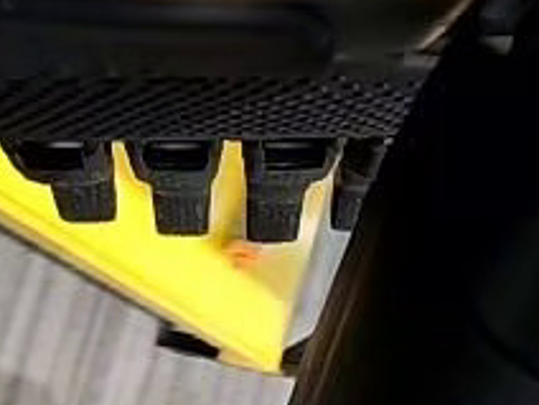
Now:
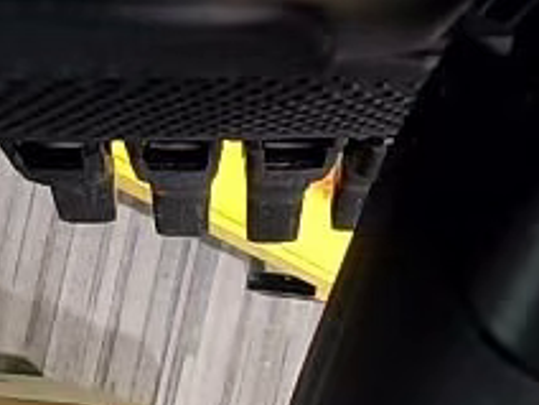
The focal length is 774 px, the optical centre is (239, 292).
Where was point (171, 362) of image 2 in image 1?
out of view
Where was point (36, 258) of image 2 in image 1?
out of view
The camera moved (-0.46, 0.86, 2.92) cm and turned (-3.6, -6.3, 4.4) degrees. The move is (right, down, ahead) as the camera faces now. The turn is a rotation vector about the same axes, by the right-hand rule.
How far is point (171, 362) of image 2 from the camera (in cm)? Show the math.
In image 1: out of view, so can't triangulate
Estimated depth ≈ 93.7 cm
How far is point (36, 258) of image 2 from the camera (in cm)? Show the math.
In image 1: out of view, so can't triangulate
Estimated depth ≈ 78.8 cm
